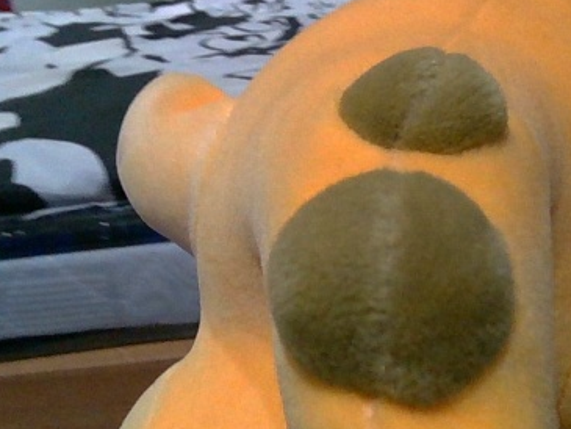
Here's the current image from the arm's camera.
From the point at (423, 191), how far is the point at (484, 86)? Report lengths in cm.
1.5 centimetres
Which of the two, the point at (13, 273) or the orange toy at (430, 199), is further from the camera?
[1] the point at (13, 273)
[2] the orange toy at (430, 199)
[1]
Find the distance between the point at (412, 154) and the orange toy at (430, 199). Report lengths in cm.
0.8 centimetres
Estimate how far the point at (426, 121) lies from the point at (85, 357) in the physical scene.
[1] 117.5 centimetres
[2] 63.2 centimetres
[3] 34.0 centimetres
[3]
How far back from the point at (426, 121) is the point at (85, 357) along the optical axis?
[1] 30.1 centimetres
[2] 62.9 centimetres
[1]
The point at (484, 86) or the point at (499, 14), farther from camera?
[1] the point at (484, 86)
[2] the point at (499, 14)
[2]
